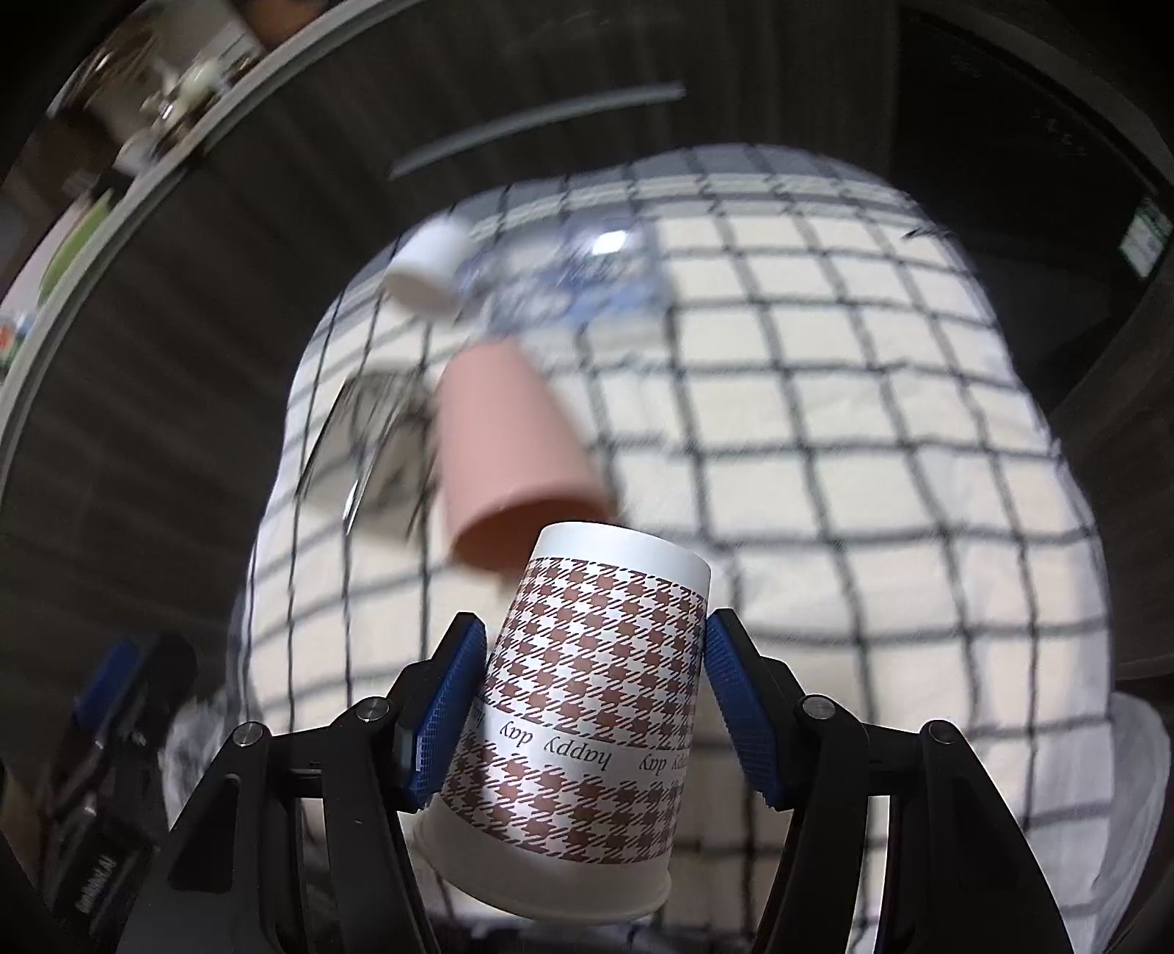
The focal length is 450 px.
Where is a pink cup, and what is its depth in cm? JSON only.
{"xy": [515, 465], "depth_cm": 17.1}
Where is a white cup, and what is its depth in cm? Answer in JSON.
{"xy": [422, 273], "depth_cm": 26.2}
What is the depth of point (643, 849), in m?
0.077
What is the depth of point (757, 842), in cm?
15.3
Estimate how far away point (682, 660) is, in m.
0.102
